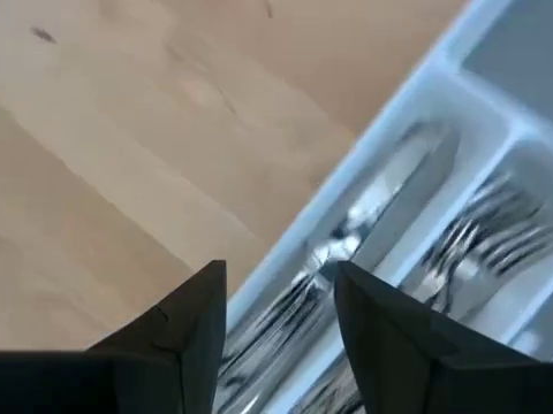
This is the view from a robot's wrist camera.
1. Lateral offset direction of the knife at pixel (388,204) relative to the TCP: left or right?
right
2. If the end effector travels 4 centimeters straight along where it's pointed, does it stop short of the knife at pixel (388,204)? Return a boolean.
true
